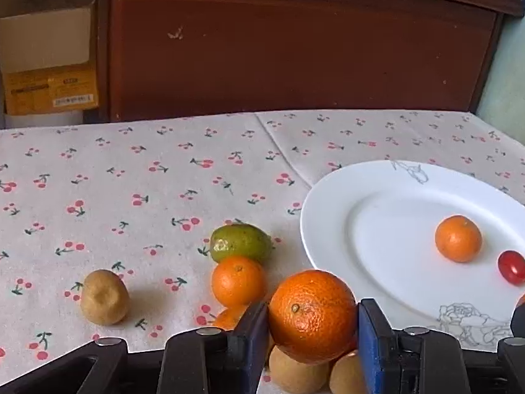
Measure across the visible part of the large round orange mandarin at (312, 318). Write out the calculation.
Actual size ≈ 3.2 cm
Endpoints: (310, 269), (315, 364)
Apparent size = √((315 - 310)² + (364 - 269)²) = 95 px
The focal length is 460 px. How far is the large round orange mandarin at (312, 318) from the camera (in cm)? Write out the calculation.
Distance from the camera = focal length × actual size / apparent size = 460 × 3.2 / 95 = 15.5 cm
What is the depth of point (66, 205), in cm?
28.5
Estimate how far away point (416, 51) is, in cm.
49.7
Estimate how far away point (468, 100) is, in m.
0.567
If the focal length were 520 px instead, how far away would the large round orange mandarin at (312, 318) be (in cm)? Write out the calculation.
Distance from the camera = focal length × actual size / apparent size = 520 × 3.2 / 95 = 17.5 cm
